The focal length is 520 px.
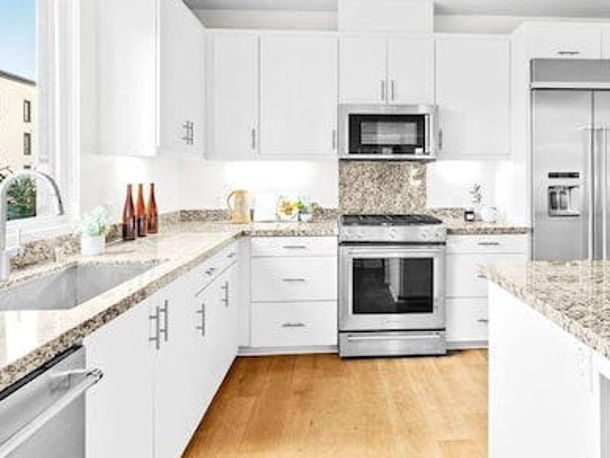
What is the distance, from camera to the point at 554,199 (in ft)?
11.2

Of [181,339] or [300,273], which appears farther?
[300,273]

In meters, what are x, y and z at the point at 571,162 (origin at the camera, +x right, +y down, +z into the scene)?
(1.80, -0.45, 3.36)

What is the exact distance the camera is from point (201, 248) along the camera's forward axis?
2609 mm

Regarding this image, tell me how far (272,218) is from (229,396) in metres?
1.40

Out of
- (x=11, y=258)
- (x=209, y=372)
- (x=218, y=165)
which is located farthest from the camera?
(x=218, y=165)

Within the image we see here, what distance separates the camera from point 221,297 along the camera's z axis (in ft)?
9.74

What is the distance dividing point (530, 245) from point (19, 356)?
3.12m

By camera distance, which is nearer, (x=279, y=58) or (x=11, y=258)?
(x=11, y=258)

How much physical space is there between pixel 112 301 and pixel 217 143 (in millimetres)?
2363

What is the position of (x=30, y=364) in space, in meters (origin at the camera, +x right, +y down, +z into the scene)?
(-0.54, 0.27, 1.14)

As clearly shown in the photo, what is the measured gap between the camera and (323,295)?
11.6ft

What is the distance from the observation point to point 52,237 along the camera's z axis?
7.94ft

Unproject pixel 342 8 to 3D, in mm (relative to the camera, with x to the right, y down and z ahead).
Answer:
(273, -1591, 3673)

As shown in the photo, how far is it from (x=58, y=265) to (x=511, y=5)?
3.43 meters

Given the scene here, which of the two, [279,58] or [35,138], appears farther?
[279,58]

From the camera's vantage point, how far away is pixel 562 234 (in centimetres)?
341

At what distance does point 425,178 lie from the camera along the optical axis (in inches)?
159

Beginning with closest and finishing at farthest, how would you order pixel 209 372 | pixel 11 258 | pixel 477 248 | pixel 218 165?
pixel 11 258 → pixel 209 372 → pixel 477 248 → pixel 218 165

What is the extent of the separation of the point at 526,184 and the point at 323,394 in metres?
1.90

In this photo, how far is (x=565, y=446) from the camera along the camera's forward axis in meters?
1.28

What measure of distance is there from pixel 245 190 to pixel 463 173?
1.71m

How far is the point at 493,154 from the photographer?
3.71m
